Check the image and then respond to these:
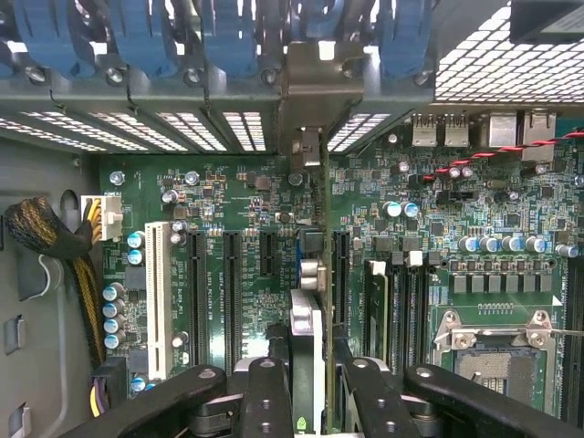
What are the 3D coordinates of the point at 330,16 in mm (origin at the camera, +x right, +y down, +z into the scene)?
(10, -49, 85)

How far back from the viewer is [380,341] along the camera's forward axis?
0.203 meters

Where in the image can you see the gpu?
(309, 309)

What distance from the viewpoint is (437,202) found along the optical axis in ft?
0.684

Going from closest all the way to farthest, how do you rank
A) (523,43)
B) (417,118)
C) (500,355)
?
(523,43) → (417,118) → (500,355)

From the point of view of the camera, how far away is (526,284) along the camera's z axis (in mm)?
209

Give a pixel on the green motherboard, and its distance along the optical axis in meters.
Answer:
(247,202), 0.206 meters

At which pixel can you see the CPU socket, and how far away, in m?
[497,351], 0.215 m

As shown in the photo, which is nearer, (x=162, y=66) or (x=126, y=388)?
(x=162, y=66)

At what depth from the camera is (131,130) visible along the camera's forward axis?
136 millimetres

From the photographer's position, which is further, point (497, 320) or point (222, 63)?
point (497, 320)

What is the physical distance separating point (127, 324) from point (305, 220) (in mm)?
119

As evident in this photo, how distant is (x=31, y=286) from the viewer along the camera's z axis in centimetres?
15.5

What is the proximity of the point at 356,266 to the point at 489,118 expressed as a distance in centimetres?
10.5

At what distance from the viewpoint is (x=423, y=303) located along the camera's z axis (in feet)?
0.690

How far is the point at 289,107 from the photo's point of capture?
104mm

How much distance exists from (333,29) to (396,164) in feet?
0.425

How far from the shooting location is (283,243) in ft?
0.680

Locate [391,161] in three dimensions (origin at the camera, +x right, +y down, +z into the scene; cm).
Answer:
(5.8, -3.6, 20.8)

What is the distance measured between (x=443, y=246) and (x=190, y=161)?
0.510 feet
